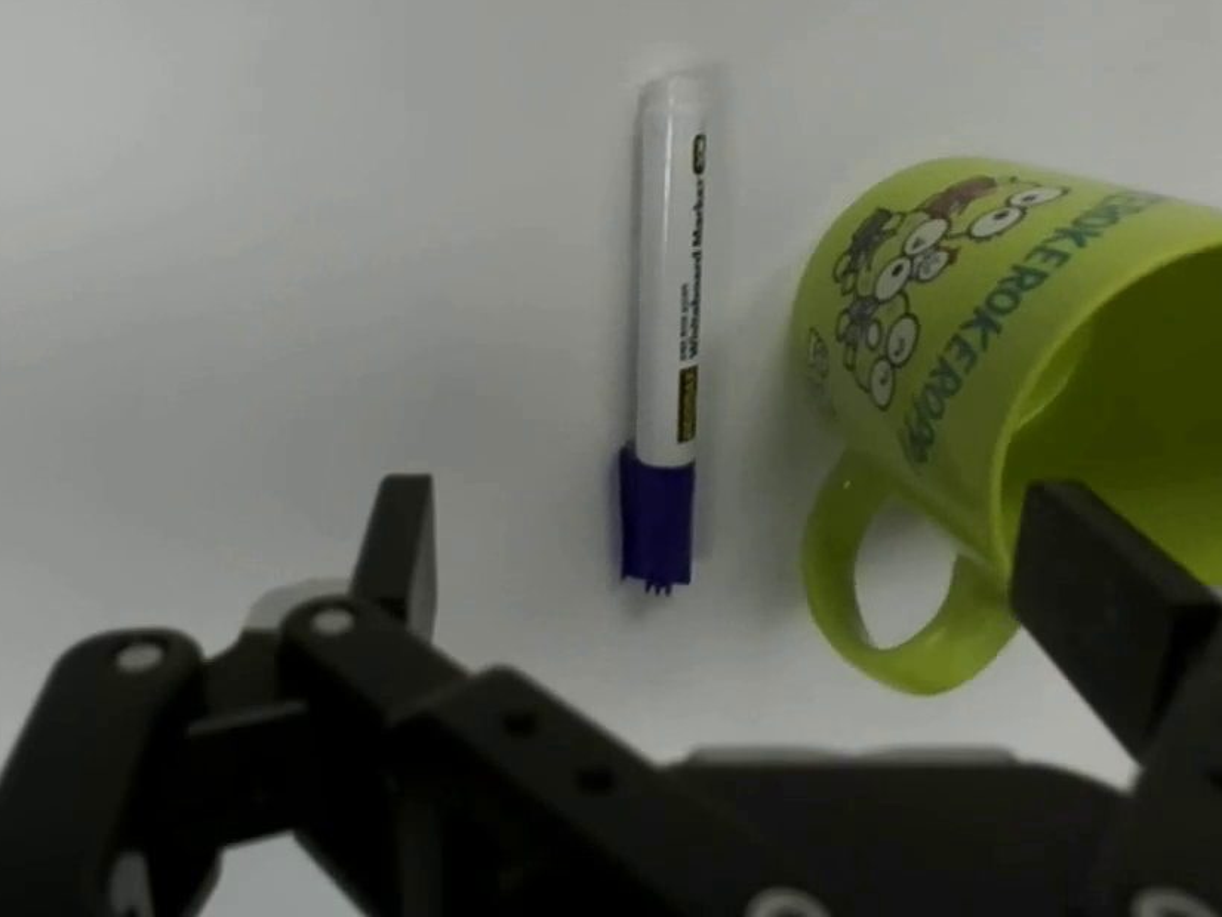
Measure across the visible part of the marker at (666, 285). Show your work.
Physical size ~ 13.3 cm
Edges: (648, 591), (679, 72)
Size in the image = sqrt((679 - 648)**2 + (591 - 72)**2) = 520 px
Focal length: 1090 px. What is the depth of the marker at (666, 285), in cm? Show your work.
Distance from the camera = focal length * physical size / size in the image = 1090 * 13.3 / 520 = 27.9 cm
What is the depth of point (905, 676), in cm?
23.6
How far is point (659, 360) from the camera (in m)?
0.269
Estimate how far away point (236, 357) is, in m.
0.265
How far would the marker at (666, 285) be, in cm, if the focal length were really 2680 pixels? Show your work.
Distance from the camera = focal length * physical size / size in the image = 2680 * 13.3 / 520 = 68.5 cm
